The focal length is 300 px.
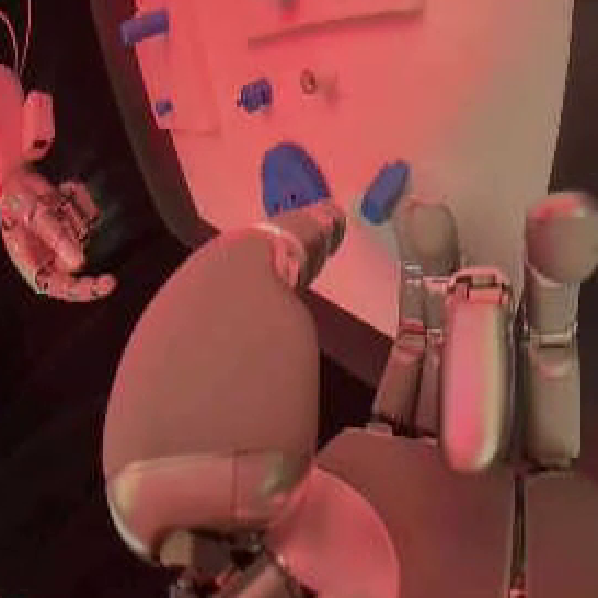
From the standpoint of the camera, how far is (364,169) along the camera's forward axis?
14.5 cm

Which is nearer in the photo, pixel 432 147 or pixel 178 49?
pixel 432 147

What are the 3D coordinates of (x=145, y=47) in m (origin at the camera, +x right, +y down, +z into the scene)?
(-0.168, -0.198, 0.246)

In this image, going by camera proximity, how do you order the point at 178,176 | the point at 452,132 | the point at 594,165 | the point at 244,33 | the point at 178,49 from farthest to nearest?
the point at 178,176, the point at 178,49, the point at 244,33, the point at 452,132, the point at 594,165

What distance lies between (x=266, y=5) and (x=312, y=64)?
36 millimetres

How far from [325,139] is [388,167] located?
0.046m

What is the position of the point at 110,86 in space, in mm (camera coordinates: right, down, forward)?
(-391, -318, 479)

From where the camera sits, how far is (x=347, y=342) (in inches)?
11.19

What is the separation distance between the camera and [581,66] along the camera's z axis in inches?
2.05

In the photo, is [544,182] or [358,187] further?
[358,187]

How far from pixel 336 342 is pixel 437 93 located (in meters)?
0.232

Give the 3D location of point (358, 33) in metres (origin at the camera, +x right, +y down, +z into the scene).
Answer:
(0.022, -0.091, 0.105)

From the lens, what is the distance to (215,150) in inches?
10.45

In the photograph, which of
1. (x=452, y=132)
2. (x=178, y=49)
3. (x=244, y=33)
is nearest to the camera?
(x=452, y=132)

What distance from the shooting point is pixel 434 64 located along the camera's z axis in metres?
0.089

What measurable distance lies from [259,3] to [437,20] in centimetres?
9.6

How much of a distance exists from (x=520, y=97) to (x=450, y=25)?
3.3 cm

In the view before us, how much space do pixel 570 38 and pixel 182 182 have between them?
1.416 feet

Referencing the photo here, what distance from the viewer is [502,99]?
0.078 metres

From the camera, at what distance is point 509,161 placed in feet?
0.287

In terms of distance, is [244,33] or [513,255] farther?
[244,33]

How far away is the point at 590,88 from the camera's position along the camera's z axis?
0.175ft

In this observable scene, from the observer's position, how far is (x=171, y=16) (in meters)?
0.187
